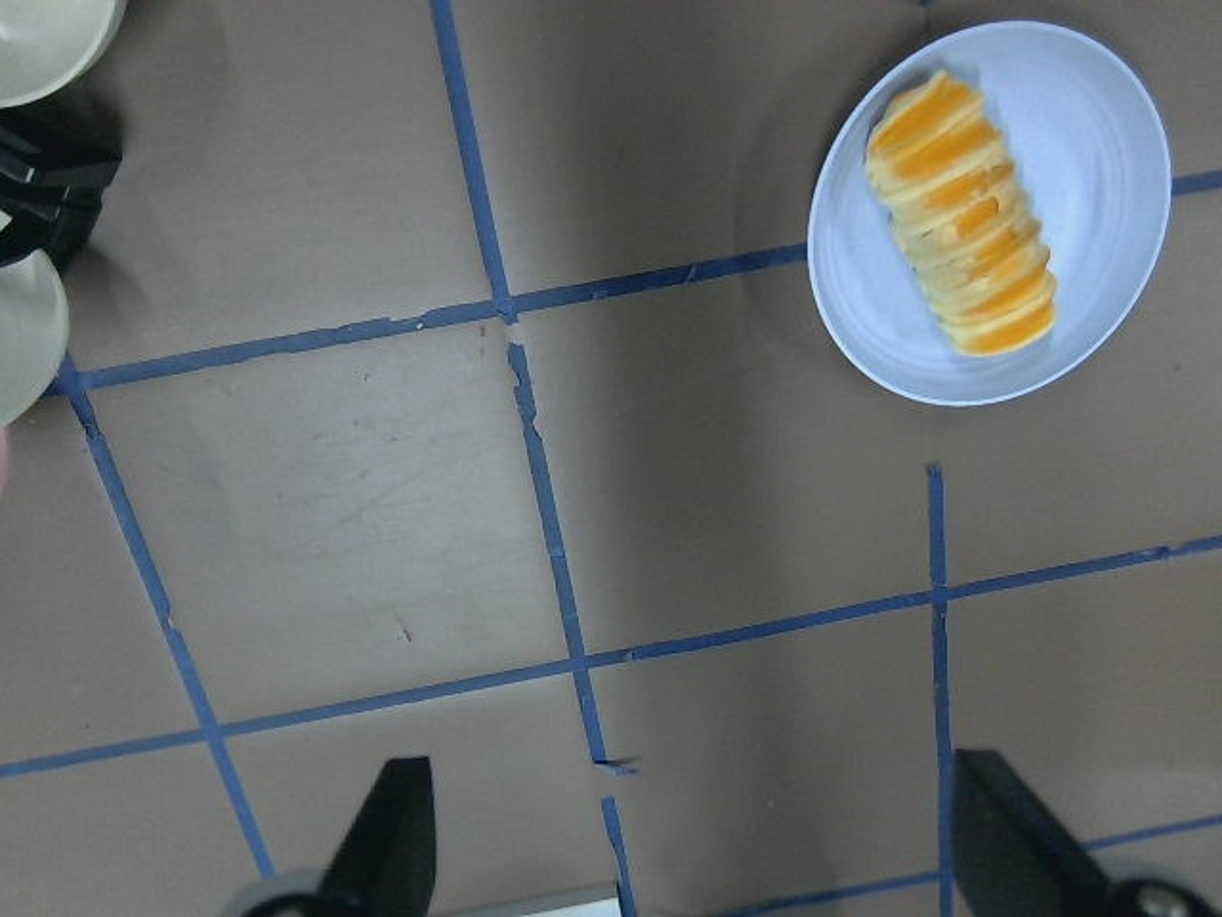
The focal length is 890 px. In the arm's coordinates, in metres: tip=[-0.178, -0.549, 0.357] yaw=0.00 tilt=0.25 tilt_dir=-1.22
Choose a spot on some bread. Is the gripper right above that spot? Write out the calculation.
Bread: at (940, 167)
Going straight down, the gripper lands at: (584, 348)
Gap right in the image ≈ 0.177 m
Gap up in the image ≈ 0.095 m
Image right, in the arm's axes = (cos(yaw), sin(yaw)) = (cos(0.00), sin(0.00)) = (1.000, 0.000)
Image up, in the arm's axes = (-sin(yaw), cos(yaw)) = (0.000, 1.000)
Move = gap right · image right + gap up · image up = 0.177 · (1.000, 0.000) + 0.095 · (0.000, 1.000) = (0.177, 0.095) m
Goal = tip + move = (-0.178, -0.549) + (0.177, 0.095) = (-0.001, -0.454) m
Length of the move = √(0.177² + 0.095²) = 0.201 m
Lined up (within 0.02 m)? 0.201 ≥ 0.02, so no
